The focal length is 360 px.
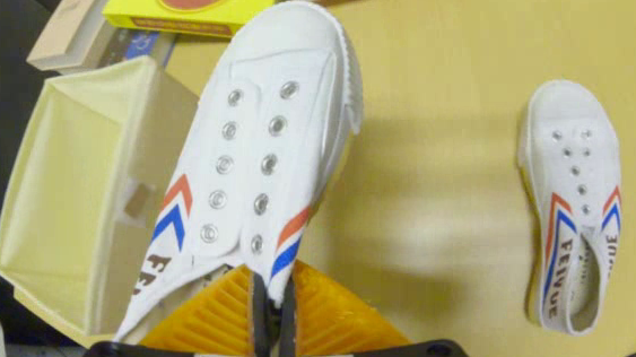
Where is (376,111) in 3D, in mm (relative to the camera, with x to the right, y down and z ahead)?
(60, -76, 362)

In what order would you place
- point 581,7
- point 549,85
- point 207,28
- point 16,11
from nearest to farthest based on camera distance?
point 549,85 → point 581,7 → point 207,28 → point 16,11

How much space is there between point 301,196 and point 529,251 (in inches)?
9.49

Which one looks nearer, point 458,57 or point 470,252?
point 470,252

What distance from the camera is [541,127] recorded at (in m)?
0.250

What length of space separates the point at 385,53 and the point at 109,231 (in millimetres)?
339

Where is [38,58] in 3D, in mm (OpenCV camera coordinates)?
(-479, -208, 455)

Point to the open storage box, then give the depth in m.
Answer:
(80, 194), 0.397 m

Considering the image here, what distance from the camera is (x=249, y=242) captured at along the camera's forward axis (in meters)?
0.139

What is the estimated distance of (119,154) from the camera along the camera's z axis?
0.253 m

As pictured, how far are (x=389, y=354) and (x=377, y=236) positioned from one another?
24.8cm

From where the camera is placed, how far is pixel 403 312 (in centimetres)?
29.1

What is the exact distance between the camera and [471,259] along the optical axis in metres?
0.286

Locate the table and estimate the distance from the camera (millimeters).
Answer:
[453,59], 346 millimeters

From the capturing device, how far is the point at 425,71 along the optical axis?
0.354 metres

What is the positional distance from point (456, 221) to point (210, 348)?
261mm

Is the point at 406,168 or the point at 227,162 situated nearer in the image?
the point at 227,162

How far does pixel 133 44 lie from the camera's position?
1.512 ft

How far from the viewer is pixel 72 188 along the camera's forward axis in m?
0.385
